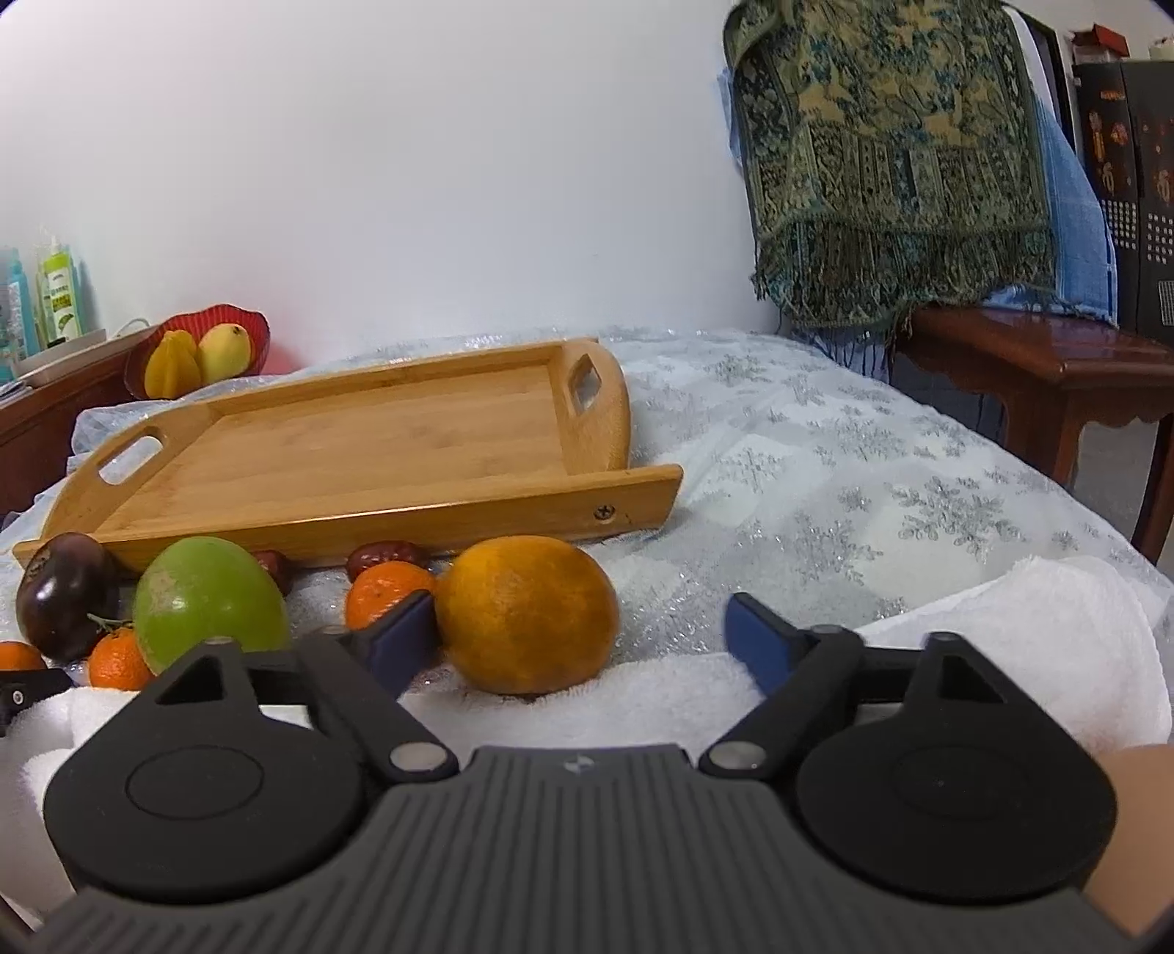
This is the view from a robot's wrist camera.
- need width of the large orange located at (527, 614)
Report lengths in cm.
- around 4.8 cm
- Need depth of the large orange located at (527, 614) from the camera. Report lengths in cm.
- around 12.9 cm
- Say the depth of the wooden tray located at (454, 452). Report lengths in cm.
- around 28.5 cm
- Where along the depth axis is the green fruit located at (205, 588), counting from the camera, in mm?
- around 133 mm
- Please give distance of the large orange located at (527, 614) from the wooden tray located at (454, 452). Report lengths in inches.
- around 6.7 in
